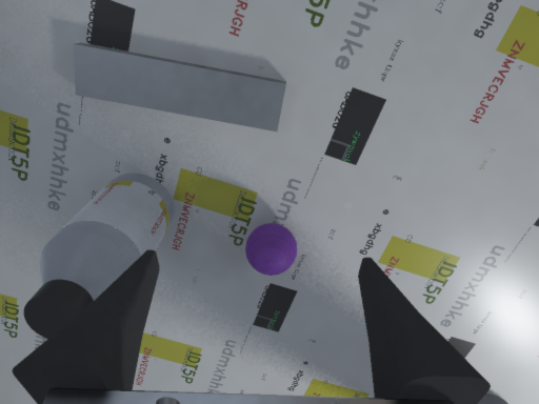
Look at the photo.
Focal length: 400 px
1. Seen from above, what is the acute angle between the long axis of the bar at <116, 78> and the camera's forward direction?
around 84 degrees
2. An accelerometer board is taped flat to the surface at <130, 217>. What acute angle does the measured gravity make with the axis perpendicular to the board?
around 90 degrees
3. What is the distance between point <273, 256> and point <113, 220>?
around 110 millimeters
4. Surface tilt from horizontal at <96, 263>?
around 59 degrees
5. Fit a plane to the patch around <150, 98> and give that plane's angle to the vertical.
around 90 degrees
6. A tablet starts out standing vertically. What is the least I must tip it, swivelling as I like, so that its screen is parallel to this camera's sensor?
around 64 degrees
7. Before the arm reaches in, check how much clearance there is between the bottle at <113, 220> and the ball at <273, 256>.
around 61 millimeters
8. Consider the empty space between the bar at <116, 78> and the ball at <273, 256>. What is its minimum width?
around 70 millimeters
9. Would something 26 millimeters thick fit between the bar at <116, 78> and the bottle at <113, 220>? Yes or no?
yes
